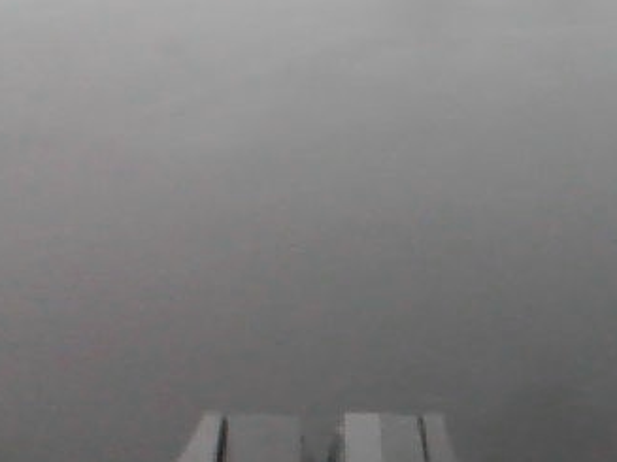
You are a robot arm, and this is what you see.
From where the picture was taken, the point at (610, 315) is about 0.333 m away.
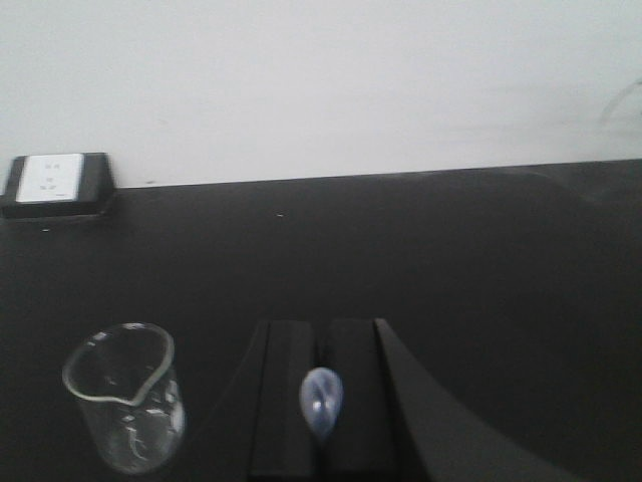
From where the picture was taken, the point at (147, 316) is about 0.548 m away.
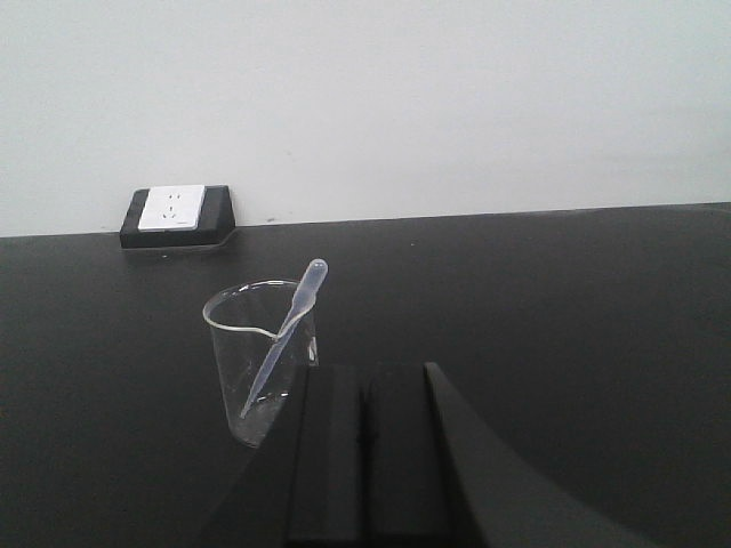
From where the picture was taken, the point at (536, 209) is about 0.849 m away.
